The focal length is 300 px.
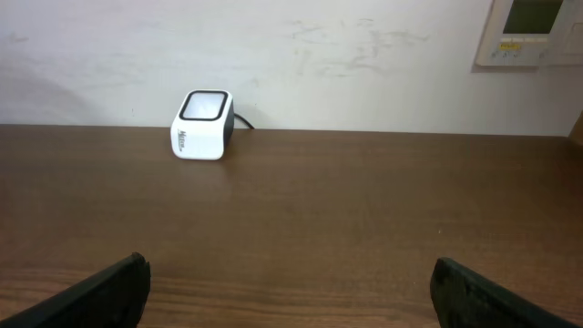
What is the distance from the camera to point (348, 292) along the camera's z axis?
0.923 ft

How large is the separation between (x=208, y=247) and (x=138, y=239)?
0.086 metres

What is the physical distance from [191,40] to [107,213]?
0.347m

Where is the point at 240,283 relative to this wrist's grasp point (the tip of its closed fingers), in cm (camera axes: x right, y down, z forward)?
(-4.7, 8.4, 19.4)

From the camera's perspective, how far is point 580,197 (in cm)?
42.6

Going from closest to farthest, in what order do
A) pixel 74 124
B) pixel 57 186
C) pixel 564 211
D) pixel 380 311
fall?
pixel 380 311 < pixel 564 211 < pixel 57 186 < pixel 74 124

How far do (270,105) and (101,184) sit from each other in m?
0.333

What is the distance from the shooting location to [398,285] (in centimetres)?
28.8

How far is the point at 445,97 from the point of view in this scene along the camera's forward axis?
0.589 meters

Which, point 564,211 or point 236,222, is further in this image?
point 564,211

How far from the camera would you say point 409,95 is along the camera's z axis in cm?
59.0

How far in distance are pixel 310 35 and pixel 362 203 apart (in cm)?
32.6

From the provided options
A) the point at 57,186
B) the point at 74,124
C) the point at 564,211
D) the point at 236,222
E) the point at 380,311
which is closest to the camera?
the point at 380,311

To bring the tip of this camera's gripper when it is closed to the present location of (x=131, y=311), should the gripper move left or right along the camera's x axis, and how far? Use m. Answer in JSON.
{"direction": "left", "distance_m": 0.045}

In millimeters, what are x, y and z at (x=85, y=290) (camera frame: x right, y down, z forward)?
(-47, 30, 68)

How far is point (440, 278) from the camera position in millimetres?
90

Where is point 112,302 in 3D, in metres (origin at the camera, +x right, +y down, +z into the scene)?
(-0.046, 0.036, 0.076)

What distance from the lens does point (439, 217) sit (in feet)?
1.250

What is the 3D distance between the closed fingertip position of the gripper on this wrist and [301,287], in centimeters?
20.9

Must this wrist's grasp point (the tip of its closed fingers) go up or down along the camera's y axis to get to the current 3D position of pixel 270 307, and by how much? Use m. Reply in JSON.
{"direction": "down", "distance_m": 0.096}

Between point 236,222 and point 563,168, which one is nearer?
point 236,222

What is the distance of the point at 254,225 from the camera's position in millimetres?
363

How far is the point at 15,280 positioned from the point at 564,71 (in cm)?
88.3

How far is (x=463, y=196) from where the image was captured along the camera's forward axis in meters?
0.423

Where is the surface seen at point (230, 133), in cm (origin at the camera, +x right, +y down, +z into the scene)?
(-11.0, -5.5, 55.1)

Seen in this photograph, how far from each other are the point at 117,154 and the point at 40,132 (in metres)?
0.226

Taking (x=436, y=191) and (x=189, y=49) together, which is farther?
(x=189, y=49)
